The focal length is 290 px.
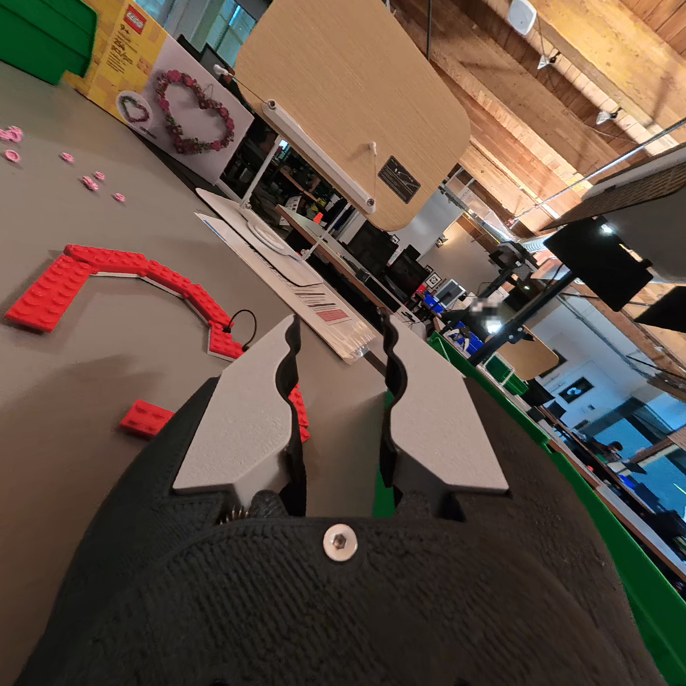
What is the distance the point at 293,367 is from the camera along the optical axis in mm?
106

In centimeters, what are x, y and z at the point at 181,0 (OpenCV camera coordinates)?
(-278.8, -591.3, 496.4)

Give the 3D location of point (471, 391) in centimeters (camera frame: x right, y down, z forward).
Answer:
(3.9, 1.5, 8.8)

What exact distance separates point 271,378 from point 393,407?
40mm

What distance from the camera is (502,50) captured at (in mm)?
3454

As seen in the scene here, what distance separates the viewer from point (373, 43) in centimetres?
42.8

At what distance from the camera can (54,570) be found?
0.09 meters

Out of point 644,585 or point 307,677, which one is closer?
point 307,677

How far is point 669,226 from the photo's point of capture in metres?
0.37

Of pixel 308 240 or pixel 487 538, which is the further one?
pixel 308 240

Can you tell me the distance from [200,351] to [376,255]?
277.9 cm

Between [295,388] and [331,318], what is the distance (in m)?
0.23

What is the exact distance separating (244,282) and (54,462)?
0.26m

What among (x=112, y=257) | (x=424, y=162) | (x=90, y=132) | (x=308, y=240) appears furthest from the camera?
(x=308, y=240)

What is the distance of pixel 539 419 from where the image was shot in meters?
1.68

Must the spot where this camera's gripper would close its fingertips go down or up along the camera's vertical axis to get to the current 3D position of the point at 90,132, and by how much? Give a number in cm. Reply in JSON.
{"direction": "up", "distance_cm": 23.8}

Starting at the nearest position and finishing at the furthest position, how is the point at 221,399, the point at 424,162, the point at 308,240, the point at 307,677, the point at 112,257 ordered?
the point at 307,677, the point at 221,399, the point at 112,257, the point at 424,162, the point at 308,240

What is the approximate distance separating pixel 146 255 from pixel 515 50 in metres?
5.05

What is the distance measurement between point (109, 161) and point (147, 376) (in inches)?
12.34

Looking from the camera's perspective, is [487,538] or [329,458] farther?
[329,458]

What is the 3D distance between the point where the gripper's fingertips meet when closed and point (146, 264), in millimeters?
167

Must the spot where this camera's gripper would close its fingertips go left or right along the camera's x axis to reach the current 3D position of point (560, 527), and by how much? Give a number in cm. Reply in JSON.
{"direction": "right", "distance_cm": 4.2}

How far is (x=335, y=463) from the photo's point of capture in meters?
0.22

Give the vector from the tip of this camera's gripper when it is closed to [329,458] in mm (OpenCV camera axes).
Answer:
(-10, 100, 63)

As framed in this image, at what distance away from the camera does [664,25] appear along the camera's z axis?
2.20m

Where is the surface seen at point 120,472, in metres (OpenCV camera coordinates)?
(-0.094, 0.054, 0.121)

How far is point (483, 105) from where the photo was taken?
4.54 metres
